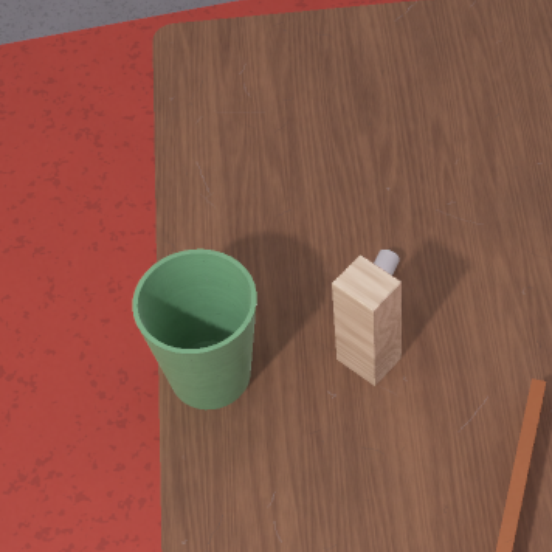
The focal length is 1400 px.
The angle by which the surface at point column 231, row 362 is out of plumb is 7°.
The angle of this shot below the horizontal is 56°.
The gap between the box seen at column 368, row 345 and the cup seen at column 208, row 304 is 1.7 inches.
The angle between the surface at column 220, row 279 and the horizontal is 82°.
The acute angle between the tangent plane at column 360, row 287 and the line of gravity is 90°.
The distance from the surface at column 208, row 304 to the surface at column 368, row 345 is 4.1 inches.
